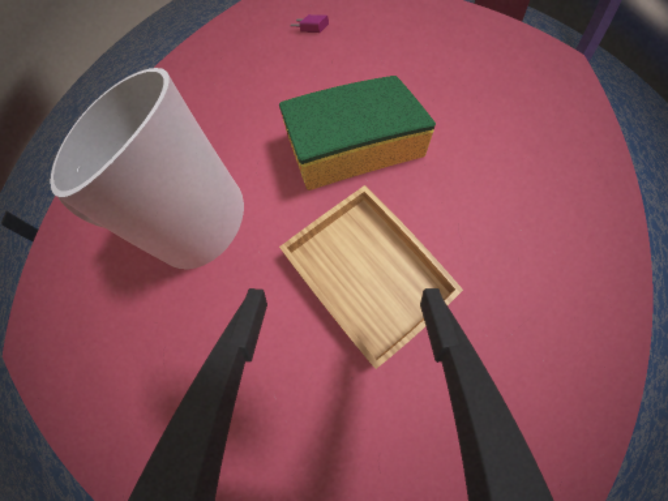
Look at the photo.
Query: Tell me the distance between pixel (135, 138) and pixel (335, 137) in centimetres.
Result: 11.5 centimeters.
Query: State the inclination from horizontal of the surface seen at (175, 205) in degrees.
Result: 90 degrees.
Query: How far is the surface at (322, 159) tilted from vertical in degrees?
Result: 2 degrees.
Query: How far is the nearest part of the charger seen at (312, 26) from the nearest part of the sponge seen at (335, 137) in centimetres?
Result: 17.9 centimeters.
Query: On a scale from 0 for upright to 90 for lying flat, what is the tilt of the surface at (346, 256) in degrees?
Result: 90 degrees.
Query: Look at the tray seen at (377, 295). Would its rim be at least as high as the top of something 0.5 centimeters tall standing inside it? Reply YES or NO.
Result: YES.
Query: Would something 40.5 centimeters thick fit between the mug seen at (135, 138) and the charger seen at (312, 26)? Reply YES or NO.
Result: NO.
